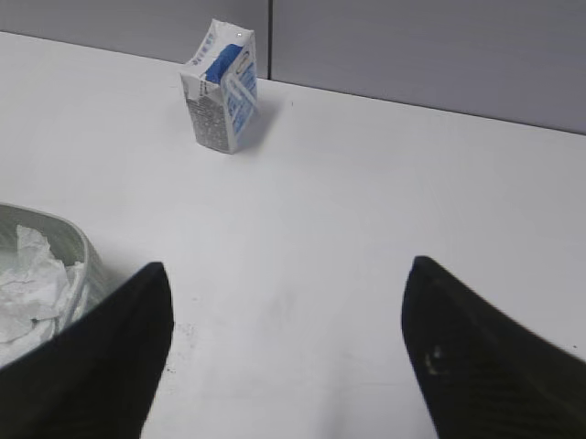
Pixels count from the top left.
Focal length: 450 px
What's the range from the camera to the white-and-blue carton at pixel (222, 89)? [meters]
Roughly 0.352 meters.

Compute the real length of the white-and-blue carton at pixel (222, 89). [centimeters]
Roughly 11.5 centimeters.

